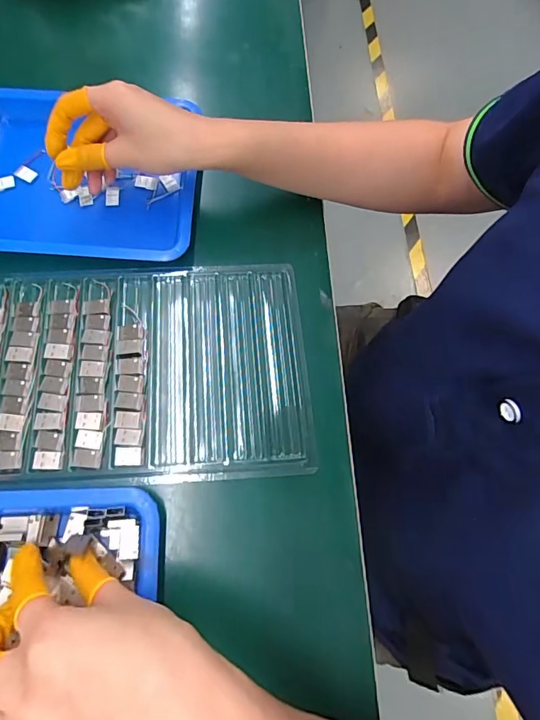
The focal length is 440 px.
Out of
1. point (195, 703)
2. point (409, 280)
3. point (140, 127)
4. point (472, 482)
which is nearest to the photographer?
point (195, 703)

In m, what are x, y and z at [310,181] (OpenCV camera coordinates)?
(0.032, -0.150, 0.347)

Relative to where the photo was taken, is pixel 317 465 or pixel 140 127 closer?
pixel 140 127

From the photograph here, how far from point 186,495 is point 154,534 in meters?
0.037

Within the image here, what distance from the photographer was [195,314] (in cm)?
35.6

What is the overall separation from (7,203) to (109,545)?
0.293 m

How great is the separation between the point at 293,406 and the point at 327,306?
0.088 metres

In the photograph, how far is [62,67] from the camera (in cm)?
50.5

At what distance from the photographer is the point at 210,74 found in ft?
1.406

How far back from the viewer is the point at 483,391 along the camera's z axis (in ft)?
0.778

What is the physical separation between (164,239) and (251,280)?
8.2 cm

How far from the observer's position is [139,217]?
14.38 inches

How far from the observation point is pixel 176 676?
0.735ft

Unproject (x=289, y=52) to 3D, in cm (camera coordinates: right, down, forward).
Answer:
(2.1, -33.4, 42.5)

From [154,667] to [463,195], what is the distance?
14.95 inches

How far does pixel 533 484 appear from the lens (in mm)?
210

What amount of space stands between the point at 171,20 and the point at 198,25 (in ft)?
0.120

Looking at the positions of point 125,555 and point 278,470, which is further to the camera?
point 278,470

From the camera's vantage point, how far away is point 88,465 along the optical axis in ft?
1.039

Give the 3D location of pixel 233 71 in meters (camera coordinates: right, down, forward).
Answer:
(-0.041, -0.319, 0.432)

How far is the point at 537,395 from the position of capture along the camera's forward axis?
20.9cm

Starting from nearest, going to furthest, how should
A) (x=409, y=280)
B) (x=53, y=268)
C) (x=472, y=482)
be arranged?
(x=472, y=482) → (x=53, y=268) → (x=409, y=280)

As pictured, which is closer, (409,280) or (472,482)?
(472,482)
